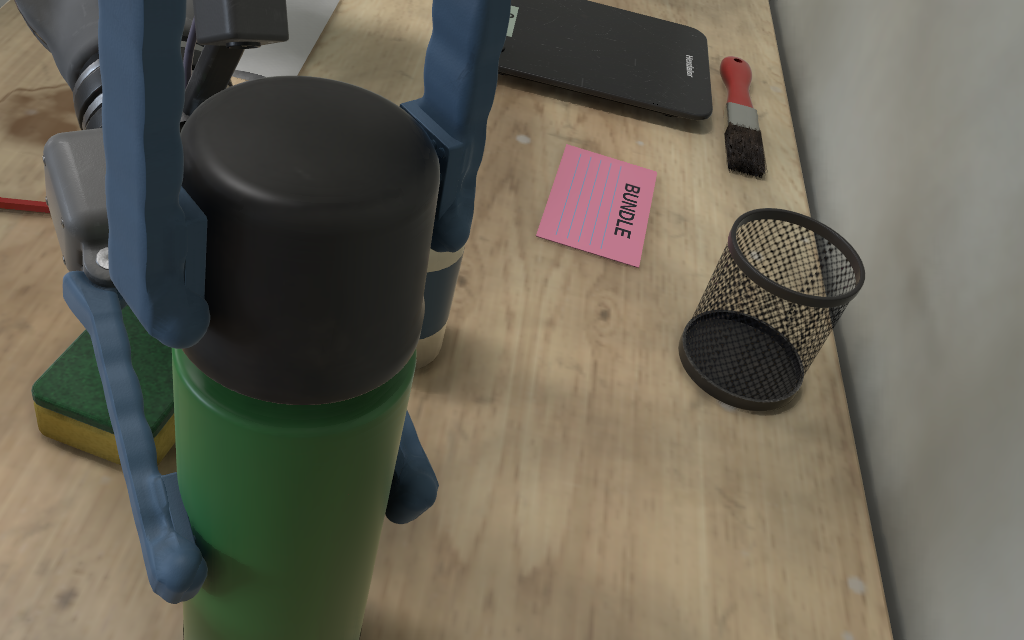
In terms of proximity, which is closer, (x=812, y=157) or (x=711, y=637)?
(x=711, y=637)

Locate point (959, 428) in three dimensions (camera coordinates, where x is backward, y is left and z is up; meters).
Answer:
(-0.503, -0.232, -0.056)

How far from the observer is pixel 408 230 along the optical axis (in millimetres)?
251

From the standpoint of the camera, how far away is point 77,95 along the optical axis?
0.386 metres

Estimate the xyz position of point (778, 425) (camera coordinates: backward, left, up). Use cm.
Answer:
(-60.2, -16.6, -6.6)

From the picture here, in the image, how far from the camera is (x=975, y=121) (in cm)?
56.2

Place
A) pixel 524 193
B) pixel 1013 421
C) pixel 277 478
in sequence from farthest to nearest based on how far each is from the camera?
pixel 524 193 → pixel 1013 421 → pixel 277 478

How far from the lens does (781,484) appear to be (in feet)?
1.863

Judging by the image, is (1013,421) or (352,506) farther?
(1013,421)

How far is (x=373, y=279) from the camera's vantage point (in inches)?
9.93

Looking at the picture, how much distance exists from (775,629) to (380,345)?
31.9 cm

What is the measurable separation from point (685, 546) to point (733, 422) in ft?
0.342

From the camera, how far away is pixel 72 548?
0.447 metres

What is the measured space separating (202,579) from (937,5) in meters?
0.588

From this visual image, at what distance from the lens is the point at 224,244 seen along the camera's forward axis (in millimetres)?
241

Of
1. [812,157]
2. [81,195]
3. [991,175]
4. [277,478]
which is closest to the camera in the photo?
[277,478]

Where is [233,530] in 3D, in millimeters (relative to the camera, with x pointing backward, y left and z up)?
(-318, 91, -69)

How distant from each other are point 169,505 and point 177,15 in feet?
0.631

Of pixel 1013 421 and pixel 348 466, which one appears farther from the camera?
pixel 1013 421

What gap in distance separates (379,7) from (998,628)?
0.701 m

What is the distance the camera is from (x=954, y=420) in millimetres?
509

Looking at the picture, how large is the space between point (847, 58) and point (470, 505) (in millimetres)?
522

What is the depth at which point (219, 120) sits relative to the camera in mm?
251
